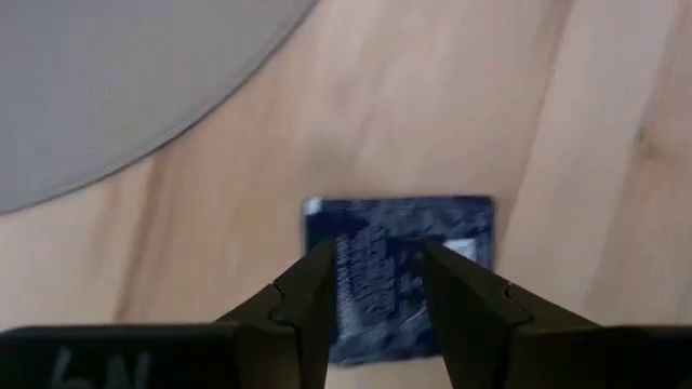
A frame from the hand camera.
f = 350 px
The Euclidean distance from the gripper fingertips to the navy packet located at (399, 249) is 1 inch.
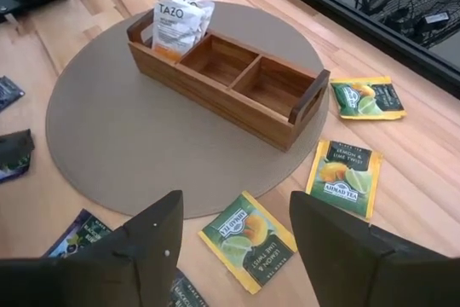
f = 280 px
The Euclidean distance from the gripper fingertips to the green-yellow packet is 7 inches.
